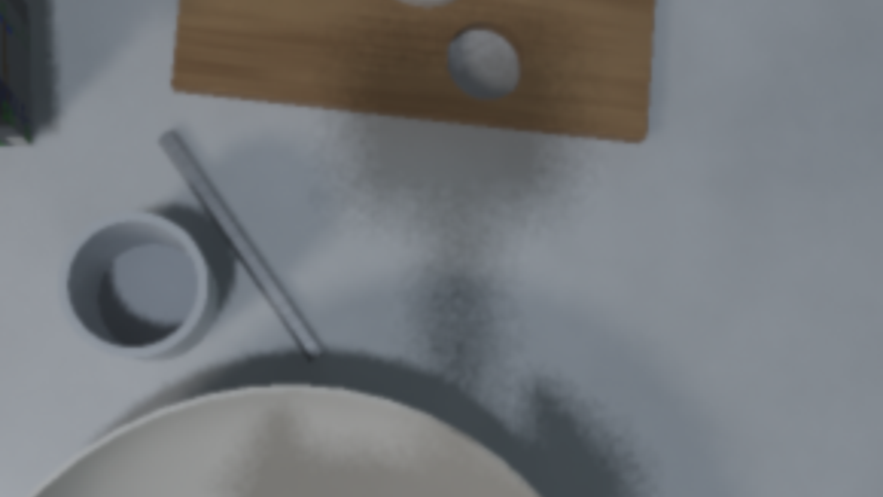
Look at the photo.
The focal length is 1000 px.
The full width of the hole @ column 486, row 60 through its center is 1.0 inches.
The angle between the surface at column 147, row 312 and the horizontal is 0°.
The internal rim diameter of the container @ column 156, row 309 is 1.3 inches.
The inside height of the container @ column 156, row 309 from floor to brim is 1.7 inches.
